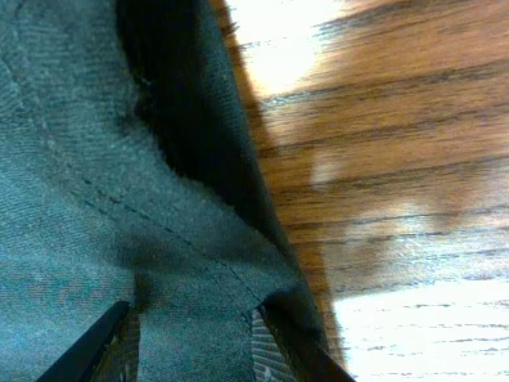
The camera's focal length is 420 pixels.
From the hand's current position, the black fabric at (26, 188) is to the left.
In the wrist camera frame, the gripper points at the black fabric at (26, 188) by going up.
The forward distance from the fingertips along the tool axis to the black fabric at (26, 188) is 0.3 inches.
